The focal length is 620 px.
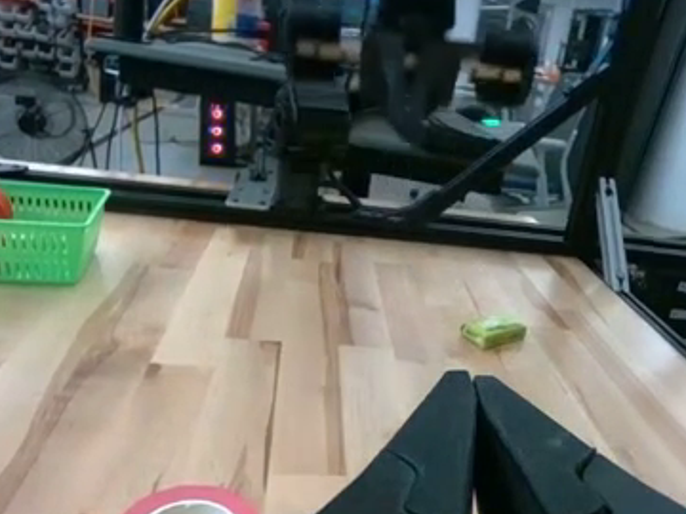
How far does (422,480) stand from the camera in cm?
6.6

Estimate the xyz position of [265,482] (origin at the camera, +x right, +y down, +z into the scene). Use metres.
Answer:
(-0.038, 0.114, 0.311)

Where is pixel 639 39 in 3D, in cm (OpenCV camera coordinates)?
(32.5, -24.0, 65.5)

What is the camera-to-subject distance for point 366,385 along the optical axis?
393 millimetres

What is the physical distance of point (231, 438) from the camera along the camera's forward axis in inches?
13.26

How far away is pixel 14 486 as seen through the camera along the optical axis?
0.296 metres

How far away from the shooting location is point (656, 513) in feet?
0.182

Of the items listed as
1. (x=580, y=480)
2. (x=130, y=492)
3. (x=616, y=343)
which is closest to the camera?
(x=580, y=480)

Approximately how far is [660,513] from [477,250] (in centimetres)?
67.4

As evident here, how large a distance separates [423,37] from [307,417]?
280 mm

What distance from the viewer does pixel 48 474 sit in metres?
0.304

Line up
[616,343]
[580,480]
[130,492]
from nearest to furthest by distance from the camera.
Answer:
[580,480] → [130,492] → [616,343]

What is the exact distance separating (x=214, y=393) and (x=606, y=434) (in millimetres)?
256

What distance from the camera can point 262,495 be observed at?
0.303 metres

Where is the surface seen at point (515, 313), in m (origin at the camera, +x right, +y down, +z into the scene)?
(0.159, 0.052, 0.552)

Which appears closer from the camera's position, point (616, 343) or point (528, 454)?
point (528, 454)

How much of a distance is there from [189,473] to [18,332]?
6.84 inches

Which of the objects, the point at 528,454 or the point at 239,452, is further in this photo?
the point at 239,452

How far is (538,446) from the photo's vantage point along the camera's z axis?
7.4cm

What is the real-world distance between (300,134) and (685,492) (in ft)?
1.728

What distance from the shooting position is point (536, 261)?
676mm

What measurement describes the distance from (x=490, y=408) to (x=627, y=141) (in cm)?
71.9
